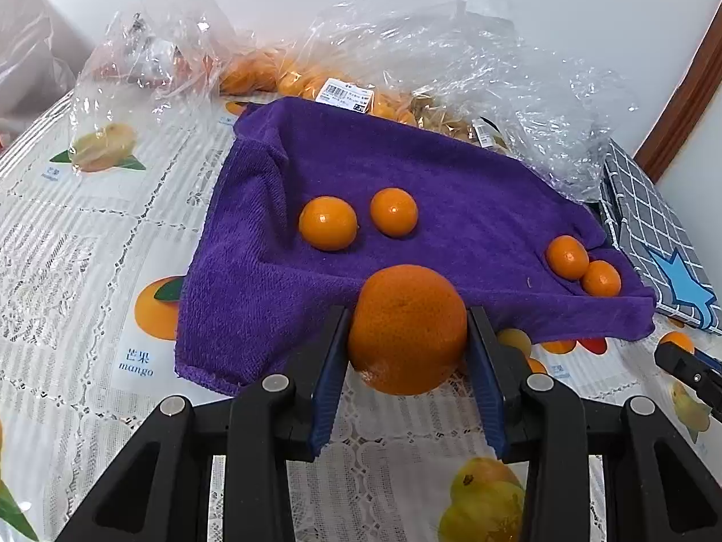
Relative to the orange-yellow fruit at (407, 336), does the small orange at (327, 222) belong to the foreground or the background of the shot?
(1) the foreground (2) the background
(2) the background
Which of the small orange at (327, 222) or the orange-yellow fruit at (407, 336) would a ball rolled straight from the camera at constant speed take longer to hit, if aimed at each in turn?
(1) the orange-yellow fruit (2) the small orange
(2) the small orange
